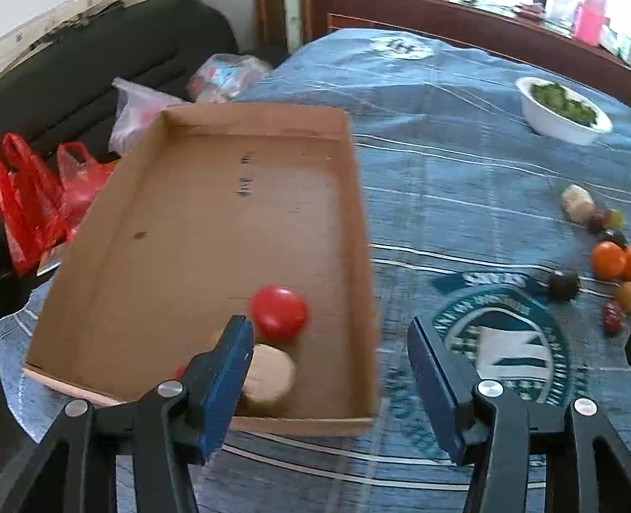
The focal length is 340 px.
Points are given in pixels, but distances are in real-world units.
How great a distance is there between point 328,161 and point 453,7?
75.9 centimetres

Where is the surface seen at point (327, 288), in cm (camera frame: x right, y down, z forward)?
(0.8, 2.2, 22.9)

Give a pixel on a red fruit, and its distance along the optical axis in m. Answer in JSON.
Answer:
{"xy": [279, 312], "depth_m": 0.189}

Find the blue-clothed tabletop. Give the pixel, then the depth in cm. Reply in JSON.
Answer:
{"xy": [445, 169], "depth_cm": 31.5}

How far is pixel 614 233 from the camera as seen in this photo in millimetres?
228

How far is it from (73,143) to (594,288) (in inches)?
37.15

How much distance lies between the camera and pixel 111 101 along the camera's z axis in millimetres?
827

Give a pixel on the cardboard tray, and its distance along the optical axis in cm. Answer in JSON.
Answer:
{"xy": [202, 214], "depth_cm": 26.8}

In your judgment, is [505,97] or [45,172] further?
[45,172]

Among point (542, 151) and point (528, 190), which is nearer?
point (528, 190)

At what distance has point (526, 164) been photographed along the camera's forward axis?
12.59 inches

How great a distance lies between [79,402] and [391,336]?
18.0cm

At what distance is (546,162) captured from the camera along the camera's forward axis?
1.060 feet

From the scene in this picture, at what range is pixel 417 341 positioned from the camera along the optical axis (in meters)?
0.105

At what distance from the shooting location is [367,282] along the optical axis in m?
0.201

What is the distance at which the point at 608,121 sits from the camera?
308mm

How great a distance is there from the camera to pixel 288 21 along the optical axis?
123.2 cm

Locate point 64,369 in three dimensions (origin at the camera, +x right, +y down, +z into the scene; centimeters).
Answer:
(-16.6, 7.7, 17.1)

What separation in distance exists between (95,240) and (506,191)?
1.203ft

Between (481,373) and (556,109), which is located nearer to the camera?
(481,373)

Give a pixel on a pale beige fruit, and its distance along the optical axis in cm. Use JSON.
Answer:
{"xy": [271, 377], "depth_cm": 16.0}
